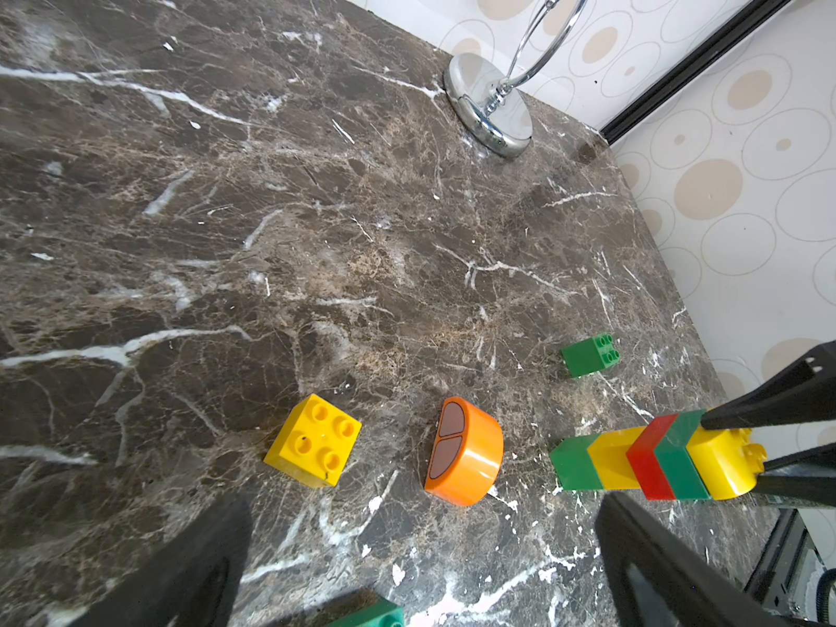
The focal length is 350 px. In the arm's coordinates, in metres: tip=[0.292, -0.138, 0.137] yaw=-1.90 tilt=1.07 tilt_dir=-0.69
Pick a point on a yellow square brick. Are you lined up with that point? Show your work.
Yellow square brick: at (312, 447)
Going straight down, the gripper lands at: (294, 515)
Error right in the picture ≈ -0.006 m, ignoring height (the point only appears right of the landing spot because of the viewpoint)
Error up in the picture ≈ 0.027 m
Picture right, in the arm's axes = (cos(yaw), sin(yaw)) = (cos(-1.90), sin(-1.90)) = (-0.323, -0.946)
Picture up, in the arm's axes = (-sin(yaw), cos(yaw)) = (0.946, -0.323)
Move = error right × picture right + error up × picture up = -0.006 × (-0.323, -0.946) + 0.027 × (0.946, -0.323) = (0.027, -0.003) m
New position = tip + move = (0.292, -0.138) + (0.027, -0.003) = (0.319, -0.141) m
Length of the move = √(0.027² + (-0.003)²) = 0.027 m
Lined up (within 0.02 m)? 0.027 ≥ 0.02, so no
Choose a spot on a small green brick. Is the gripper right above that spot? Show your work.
Small green brick: at (570, 458)
Going straight down, the gripper lands at: (294, 515)
Error right in the picture ≈ 0.220 m
Error up in the picture ≈ 0.039 m
Picture right, in the arm's axes = (cos(yaw), sin(yaw)) = (cos(-1.90), sin(-1.90)) = (-0.323, -0.946)
Picture up, in the arm's axes = (-sin(yaw), cos(yaw)) = (0.946, -0.323)
Move = error right × picture right + error up × picture up = 0.220 × (-0.323, -0.946) + 0.039 × (0.946, -0.323) = (-0.034, -0.221) m
New position = tip + move = (0.292, -0.138) + (-0.034, -0.221) = (0.258, -0.359) m
Length of the move = √((-0.034)² + (-0.221)²) = 0.224 m
Lined up (within 0.02 m)? 0.224 ≥ 0.02, so no
